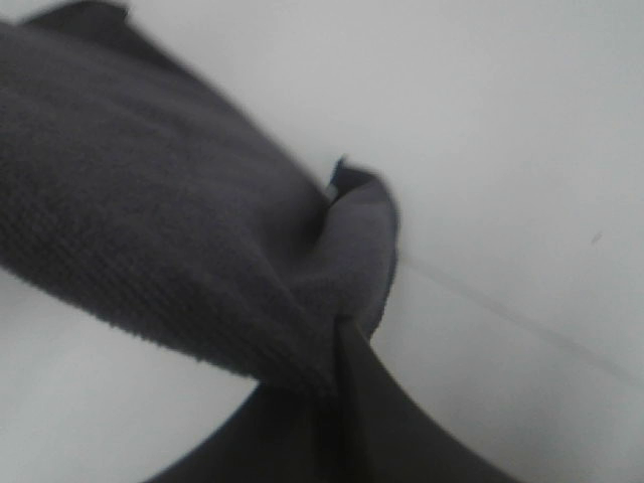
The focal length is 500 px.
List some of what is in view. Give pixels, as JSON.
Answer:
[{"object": "towel", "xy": [152, 201]}]

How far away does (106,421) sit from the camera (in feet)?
1.014

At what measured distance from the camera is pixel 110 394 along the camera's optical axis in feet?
1.031

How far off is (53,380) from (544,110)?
440 millimetres

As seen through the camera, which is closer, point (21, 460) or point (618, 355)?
point (21, 460)

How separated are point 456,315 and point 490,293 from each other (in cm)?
3.4

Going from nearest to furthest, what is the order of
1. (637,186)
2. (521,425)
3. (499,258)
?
(521,425), (499,258), (637,186)

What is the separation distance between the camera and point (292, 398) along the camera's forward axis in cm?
8.2

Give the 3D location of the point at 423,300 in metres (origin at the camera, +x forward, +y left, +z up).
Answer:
(0.370, -0.074, -0.056)

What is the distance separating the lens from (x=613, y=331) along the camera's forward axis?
1.267 feet

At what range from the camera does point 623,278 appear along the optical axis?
40.5 cm

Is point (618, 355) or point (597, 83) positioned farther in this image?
point (597, 83)

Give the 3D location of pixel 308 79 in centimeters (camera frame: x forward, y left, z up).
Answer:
(43.0, 1.2, 12.3)

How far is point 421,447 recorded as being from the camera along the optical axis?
0.068 meters

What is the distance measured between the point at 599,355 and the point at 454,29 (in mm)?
310

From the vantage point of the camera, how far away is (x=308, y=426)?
0.246 feet

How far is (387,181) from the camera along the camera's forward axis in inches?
15.90

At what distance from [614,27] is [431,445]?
0.568 m
